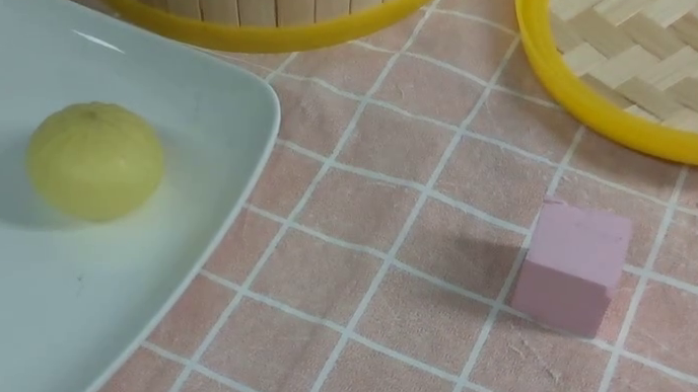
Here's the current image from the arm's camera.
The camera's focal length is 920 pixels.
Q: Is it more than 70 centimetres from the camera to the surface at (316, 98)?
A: no
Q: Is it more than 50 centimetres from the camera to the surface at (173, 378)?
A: no
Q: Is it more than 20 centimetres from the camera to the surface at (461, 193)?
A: yes
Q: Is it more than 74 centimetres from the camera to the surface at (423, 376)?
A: no
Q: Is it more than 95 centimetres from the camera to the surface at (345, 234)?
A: no
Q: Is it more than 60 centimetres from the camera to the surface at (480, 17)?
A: no
